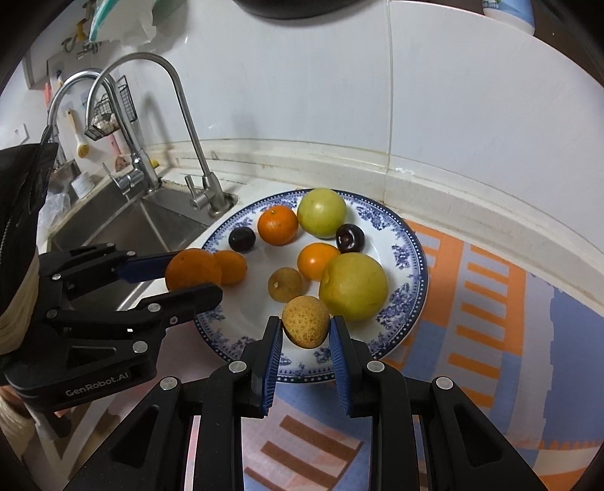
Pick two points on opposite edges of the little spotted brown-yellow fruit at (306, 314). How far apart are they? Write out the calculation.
Physical size: about 2.7 cm
Edges: (300, 347), (310, 296)
Size in the image = sqrt((310 - 300)^2 + (347 - 296)^2) = 52 px
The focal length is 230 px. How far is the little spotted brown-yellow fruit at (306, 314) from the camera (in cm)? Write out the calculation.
Distance from the camera = focal length * physical size / size in the image = 230 * 2.7 / 52 = 11.9 cm
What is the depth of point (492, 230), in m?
0.198
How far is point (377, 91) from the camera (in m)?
0.185
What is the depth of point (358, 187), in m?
0.271
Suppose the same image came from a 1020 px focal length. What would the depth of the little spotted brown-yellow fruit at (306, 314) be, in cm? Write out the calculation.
Distance from the camera = focal length * physical size / size in the image = 1020 * 2.7 / 52 = 53.0 cm
